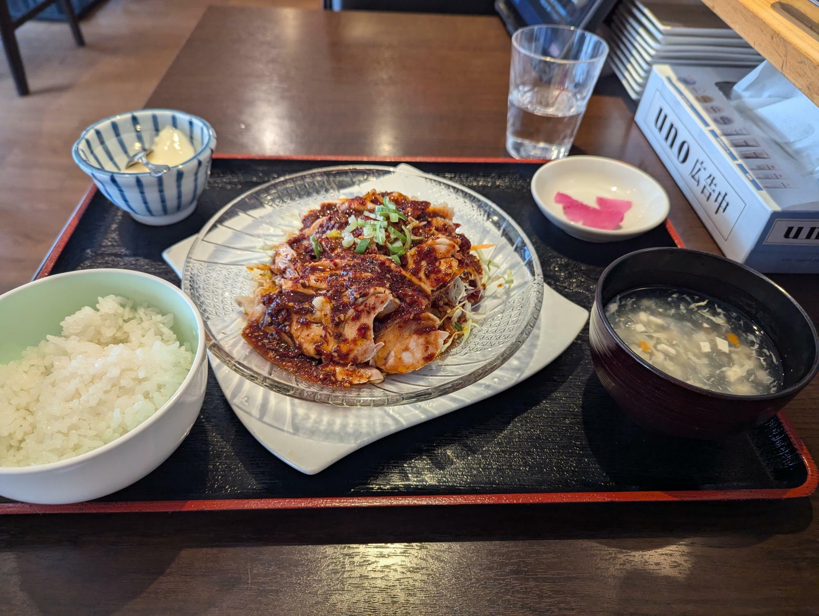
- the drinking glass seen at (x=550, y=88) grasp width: 0.07 m
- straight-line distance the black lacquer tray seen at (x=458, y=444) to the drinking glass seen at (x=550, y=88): 0.32 m
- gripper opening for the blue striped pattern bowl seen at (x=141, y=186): 0.09 m
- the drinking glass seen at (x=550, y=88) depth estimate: 0.51 m
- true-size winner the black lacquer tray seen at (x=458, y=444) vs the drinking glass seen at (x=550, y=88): the black lacquer tray
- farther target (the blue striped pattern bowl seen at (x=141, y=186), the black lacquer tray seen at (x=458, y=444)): the blue striped pattern bowl
